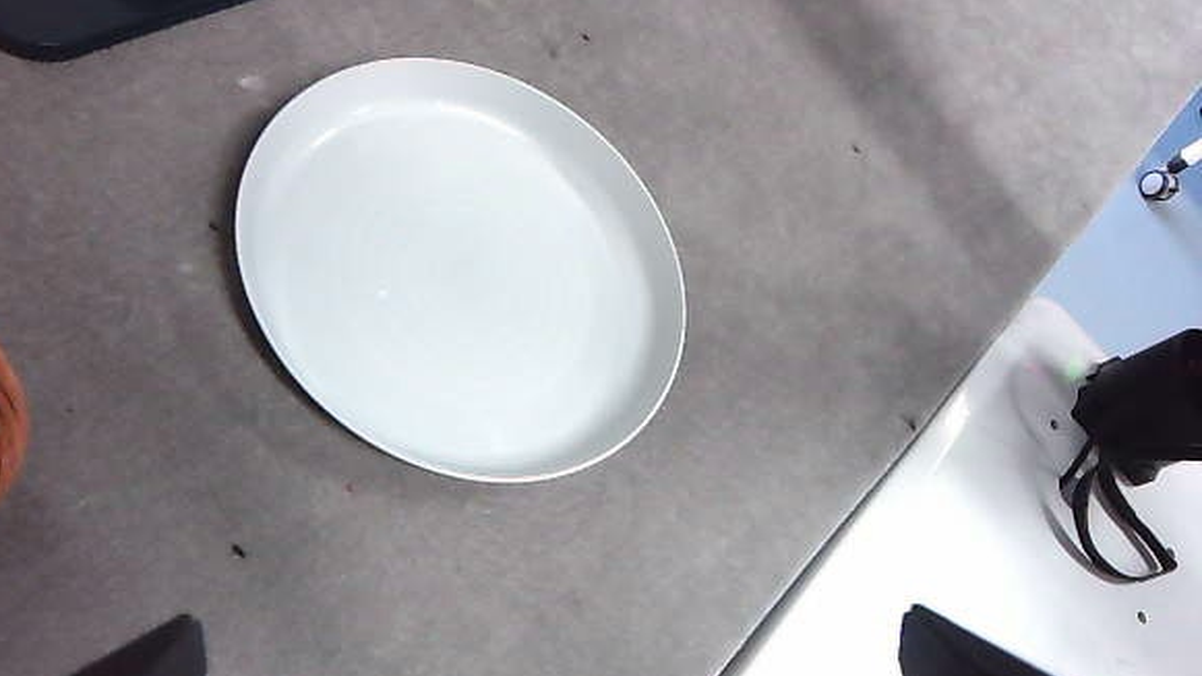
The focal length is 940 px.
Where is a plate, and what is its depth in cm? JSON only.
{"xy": [460, 263], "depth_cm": 38.7}
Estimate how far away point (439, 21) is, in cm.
43.3
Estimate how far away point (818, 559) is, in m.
0.418
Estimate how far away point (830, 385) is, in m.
0.454
